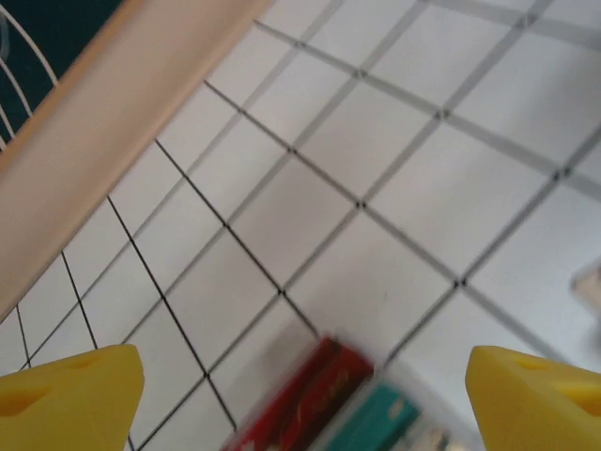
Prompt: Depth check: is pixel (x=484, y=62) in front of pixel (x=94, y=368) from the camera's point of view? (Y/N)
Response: N.

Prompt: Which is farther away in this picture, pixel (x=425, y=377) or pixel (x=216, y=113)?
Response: Pixel (x=216, y=113).

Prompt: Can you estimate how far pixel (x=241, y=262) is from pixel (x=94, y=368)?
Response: 27.0 cm.

